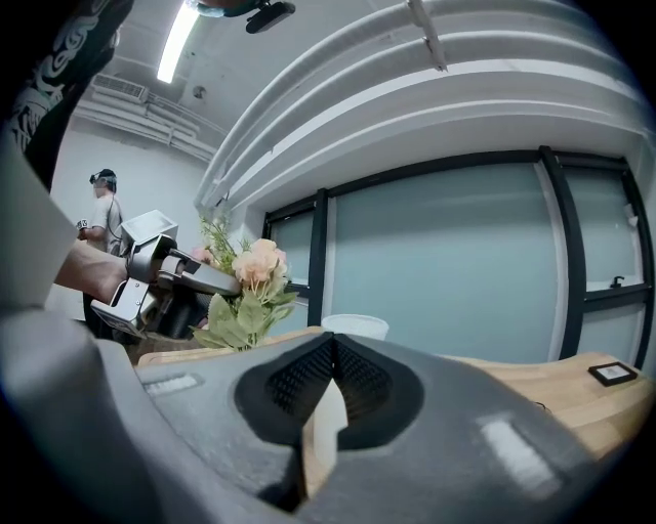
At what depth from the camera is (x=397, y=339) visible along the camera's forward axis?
0.86 metres

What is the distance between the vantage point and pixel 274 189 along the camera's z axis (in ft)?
4.28

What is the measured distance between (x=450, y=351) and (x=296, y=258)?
1397mm

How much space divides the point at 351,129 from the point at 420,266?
992mm

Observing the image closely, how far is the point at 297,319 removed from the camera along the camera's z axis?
1.35 metres

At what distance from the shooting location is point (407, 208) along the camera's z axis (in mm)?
934

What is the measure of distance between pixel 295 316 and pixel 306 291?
323 millimetres

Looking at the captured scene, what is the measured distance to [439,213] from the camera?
0.81m

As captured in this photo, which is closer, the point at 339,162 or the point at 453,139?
the point at 453,139

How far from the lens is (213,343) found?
0.13m

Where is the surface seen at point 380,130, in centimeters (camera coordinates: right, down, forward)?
(29.1, -74.5, 72.8)

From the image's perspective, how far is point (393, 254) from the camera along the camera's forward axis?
3.139 feet

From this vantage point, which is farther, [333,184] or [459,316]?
[333,184]

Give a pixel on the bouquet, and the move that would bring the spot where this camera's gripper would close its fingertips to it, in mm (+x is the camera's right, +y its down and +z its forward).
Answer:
(252, 282), offset (-95, -21, 82)

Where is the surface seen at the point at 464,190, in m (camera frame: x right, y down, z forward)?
(0.807, -0.408, 0.718)

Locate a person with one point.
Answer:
(104, 221)

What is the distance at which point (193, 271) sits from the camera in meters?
0.15

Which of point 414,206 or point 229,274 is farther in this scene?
point 414,206

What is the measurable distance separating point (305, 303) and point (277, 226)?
0.99 m
